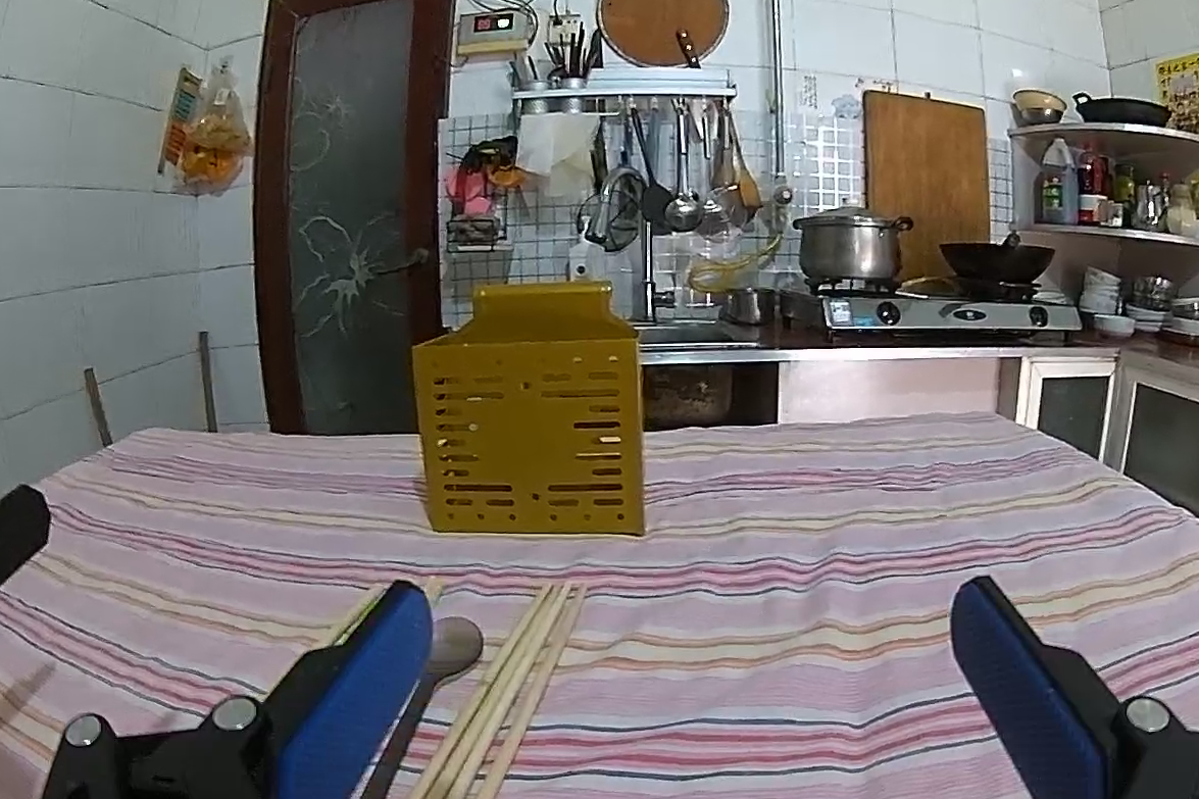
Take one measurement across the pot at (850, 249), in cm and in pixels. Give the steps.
Actual size ~ 23.4 cm
Edge pixels: (799, 244), (900, 252)
Apparent size = sqrt((900 - 799)**2 + (252 - 244)**2) = 101 px
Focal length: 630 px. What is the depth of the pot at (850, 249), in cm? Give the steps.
Depth = focal length * actual size / apparent size = 630 * 23.4 / 101 = 146.0 cm
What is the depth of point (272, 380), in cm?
164.4
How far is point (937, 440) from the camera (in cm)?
56.4
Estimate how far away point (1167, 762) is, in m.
0.05
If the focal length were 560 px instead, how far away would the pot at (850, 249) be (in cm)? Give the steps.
Depth = focal length * actual size / apparent size = 560 * 23.4 / 101 = 129.7 cm
